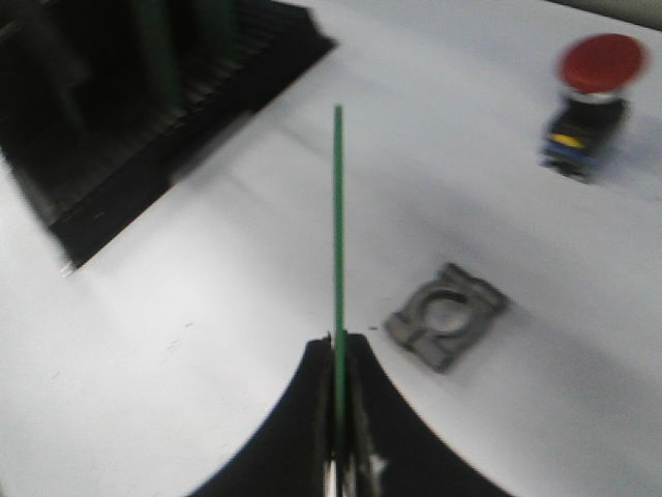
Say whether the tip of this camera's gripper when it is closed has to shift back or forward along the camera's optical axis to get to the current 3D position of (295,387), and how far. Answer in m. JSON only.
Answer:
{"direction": "back", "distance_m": 0.027}

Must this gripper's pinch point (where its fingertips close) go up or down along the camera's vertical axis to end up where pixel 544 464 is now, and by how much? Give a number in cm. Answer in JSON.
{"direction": "down", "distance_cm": 7.0}

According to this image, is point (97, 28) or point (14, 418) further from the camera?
point (97, 28)

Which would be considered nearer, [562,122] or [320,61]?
[562,122]

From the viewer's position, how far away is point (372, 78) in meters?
0.40

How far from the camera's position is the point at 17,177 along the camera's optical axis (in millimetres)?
417

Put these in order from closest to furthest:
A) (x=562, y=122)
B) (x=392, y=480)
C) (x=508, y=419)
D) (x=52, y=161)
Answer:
(x=392, y=480) → (x=508, y=419) → (x=562, y=122) → (x=52, y=161)

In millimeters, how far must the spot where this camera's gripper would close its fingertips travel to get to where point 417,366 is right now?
163

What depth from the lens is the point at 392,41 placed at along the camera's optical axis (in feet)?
1.36

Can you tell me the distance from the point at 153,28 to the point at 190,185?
4.65 inches

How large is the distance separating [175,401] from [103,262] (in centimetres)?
13.4

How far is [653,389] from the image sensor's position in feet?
0.76

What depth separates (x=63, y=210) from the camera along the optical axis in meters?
0.37

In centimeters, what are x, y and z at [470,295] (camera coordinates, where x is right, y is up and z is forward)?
(7.5, -3.1, 26.9)

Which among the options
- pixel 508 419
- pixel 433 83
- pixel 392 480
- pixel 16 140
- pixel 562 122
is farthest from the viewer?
pixel 16 140

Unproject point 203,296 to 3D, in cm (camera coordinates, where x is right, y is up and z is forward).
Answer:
(-8.2, -3.9, 33.5)

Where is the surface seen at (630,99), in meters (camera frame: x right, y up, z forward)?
(0.188, 0.085, 0.320)

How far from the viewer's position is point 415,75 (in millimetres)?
388

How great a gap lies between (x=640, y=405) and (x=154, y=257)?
0.997 ft

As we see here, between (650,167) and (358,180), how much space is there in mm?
172

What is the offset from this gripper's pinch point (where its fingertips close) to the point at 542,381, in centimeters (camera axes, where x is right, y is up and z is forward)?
(10.1, -3.8, 13.1)

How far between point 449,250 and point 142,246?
0.22m

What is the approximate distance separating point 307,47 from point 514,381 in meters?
0.31

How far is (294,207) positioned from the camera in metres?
0.35

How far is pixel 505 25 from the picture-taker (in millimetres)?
387

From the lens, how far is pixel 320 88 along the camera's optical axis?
41.3 centimetres

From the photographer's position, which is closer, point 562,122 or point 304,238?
point 562,122
